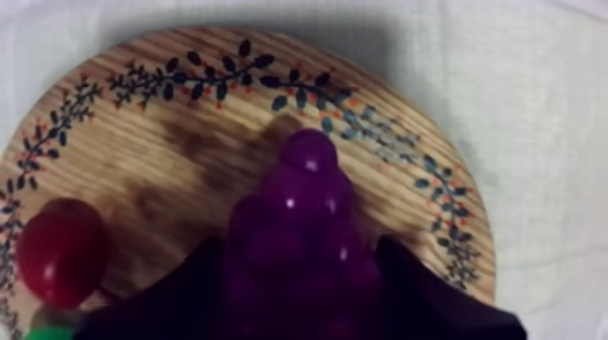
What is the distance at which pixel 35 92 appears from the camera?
0.14 meters

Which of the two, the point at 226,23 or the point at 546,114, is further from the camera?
the point at 546,114

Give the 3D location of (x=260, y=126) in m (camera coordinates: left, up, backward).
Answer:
(0.023, 0.019, -0.148)

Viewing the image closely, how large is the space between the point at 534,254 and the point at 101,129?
0.810 ft

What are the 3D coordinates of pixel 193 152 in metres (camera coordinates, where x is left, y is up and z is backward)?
(0.054, 0.008, -0.149)

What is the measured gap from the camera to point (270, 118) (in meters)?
0.15

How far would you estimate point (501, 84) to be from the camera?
0.538ft

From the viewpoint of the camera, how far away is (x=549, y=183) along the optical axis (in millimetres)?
176

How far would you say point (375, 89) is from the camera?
0.15 metres

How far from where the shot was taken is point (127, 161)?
146 mm

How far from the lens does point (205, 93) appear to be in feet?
0.47

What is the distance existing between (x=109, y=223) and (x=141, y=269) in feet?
0.09

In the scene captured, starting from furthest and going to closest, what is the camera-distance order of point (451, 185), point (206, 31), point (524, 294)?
point (524, 294) > point (451, 185) > point (206, 31)

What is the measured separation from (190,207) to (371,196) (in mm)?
83

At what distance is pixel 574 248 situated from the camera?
0.18m

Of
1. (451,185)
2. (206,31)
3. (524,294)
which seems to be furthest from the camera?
(524,294)

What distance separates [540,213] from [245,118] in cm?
17.4

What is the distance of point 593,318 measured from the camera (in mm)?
199

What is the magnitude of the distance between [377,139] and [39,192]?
172 millimetres

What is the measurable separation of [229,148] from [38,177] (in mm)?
106

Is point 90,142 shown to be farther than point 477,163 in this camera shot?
No

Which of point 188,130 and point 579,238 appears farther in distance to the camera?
point 579,238

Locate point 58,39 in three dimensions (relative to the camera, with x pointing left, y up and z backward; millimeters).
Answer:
(132, 68, -137)
